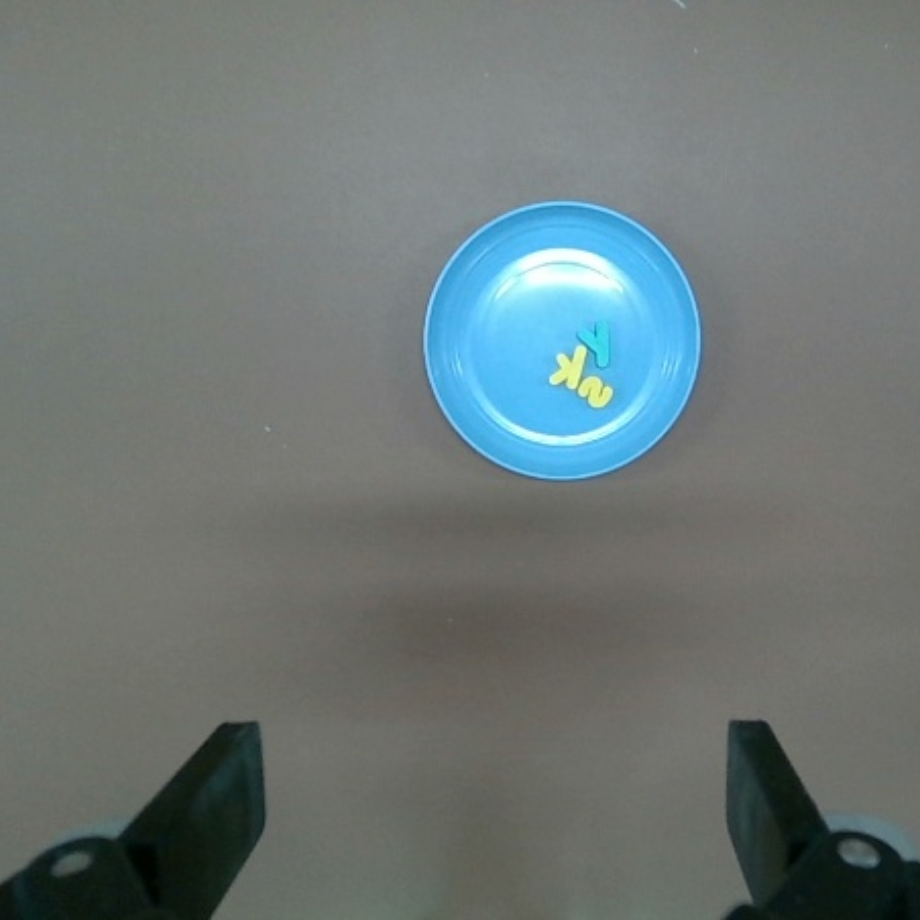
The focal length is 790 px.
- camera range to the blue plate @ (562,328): 58.0 centimeters.
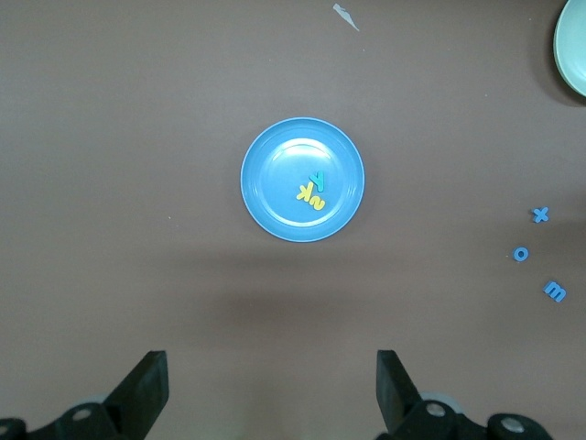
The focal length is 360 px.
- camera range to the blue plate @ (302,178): 58.2 centimeters.
